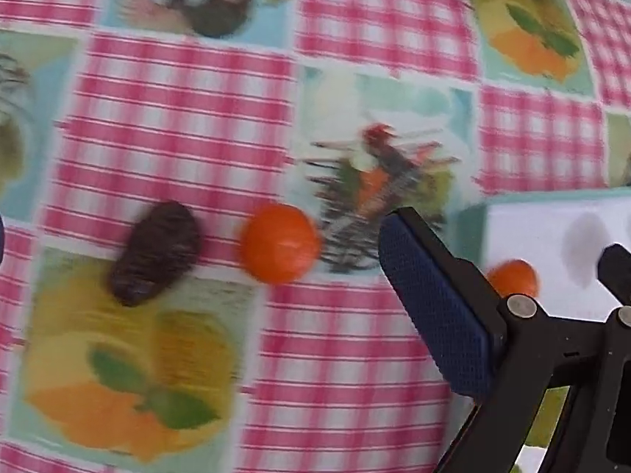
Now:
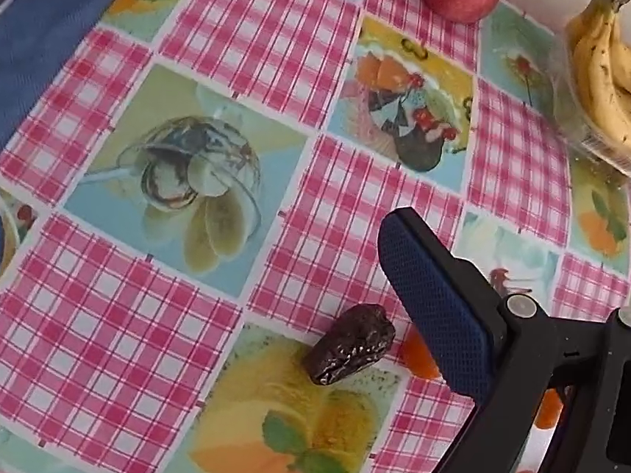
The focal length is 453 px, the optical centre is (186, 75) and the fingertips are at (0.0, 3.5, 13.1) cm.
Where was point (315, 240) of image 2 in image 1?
[100, 143]
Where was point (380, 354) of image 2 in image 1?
[193, 257]
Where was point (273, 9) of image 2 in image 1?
out of view
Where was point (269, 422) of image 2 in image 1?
[96, 357]
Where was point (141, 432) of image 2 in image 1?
out of view
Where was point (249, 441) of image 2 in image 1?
[82, 380]
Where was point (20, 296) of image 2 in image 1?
out of view
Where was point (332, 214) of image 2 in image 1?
[117, 111]
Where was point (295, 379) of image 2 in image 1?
[109, 304]
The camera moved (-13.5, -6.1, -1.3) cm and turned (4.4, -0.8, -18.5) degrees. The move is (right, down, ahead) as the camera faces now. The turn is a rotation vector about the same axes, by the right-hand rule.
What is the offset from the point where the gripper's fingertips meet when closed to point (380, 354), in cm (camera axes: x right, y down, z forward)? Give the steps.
Same point in image 1: (193, 257)
Lens distortion: too large to triangulate
Estimated depth ≈ 19.4 cm
Right of the camera ≈ 10.5 cm
Down from the camera ≈ 15.1 cm
Offset = (right, down, depth) − fingertips = (10.5, 15.1, 19.4) − (0.0, 3.5, 13.1) = (10.5, 11.6, 6.3) cm
Would the fingertips close on that exact spot? no
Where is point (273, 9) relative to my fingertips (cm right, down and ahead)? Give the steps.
Same point in image 1: out of view, so can't triangulate
Estimated depth ≈ 33.4 cm
Right of the camera ≈ 6.6 cm
Down from the camera ≈ -5.0 cm
Offset = (right, down, depth) − fingertips = (6.6, -5.0, 33.4) − (0.0, 3.5, 13.1) = (6.6, -8.5, 20.3) cm
Would the fingertips close on that exact spot? no
